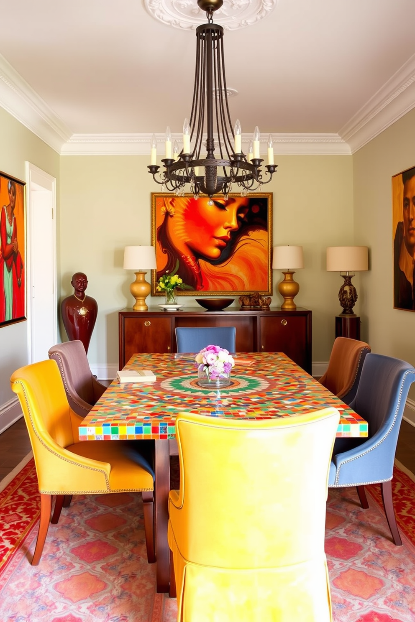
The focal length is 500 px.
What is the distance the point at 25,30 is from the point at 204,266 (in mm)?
3125

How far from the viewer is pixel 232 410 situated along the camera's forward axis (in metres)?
2.03

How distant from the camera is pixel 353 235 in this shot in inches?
229

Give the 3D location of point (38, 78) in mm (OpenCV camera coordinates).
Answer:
(-1343, -1847, 3977)

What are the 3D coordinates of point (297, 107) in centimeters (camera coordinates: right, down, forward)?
(85, -192, 472)

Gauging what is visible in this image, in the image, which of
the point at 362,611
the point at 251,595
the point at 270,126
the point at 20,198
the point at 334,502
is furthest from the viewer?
the point at 270,126

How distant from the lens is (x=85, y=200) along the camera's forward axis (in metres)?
5.79

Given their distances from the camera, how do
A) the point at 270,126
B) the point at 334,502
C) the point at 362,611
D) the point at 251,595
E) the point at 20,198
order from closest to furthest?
the point at 251,595 < the point at 362,611 < the point at 334,502 < the point at 20,198 < the point at 270,126

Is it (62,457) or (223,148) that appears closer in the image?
(62,457)

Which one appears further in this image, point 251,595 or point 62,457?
point 62,457

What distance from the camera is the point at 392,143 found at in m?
4.59

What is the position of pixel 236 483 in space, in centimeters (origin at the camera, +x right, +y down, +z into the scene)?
(8, 47, 136)

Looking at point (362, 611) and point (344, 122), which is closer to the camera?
point (362, 611)

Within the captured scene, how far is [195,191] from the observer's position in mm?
2670

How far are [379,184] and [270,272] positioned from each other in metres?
1.53

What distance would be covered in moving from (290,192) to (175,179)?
3414 mm

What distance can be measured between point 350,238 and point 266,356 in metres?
2.93

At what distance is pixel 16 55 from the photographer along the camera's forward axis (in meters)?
3.57

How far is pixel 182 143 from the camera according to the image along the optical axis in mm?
5742

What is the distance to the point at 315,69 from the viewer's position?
3842 millimetres

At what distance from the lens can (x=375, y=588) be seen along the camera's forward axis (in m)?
2.02

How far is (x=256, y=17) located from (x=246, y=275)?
3.10 metres

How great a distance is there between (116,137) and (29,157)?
47.4 inches
